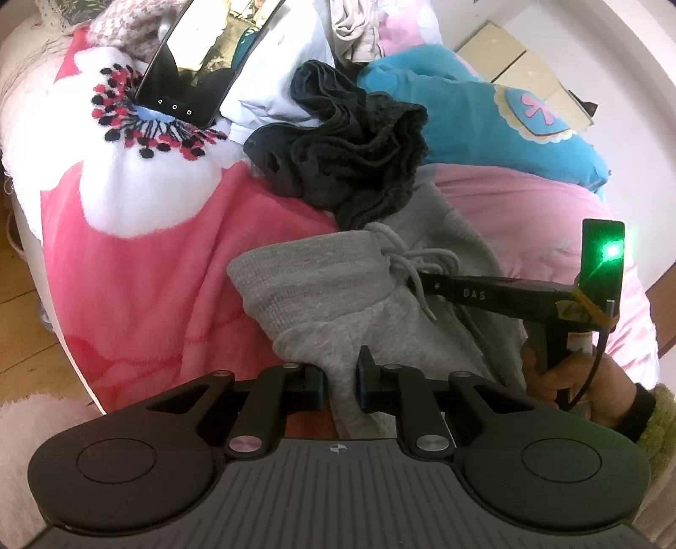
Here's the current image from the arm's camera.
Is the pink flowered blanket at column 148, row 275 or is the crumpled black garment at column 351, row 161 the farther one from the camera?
The crumpled black garment.

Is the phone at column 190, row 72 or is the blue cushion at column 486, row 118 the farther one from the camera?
The blue cushion.

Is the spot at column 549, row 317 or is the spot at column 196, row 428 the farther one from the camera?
The spot at column 549, row 317.

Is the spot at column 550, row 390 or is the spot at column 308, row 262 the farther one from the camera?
The spot at column 550, row 390.

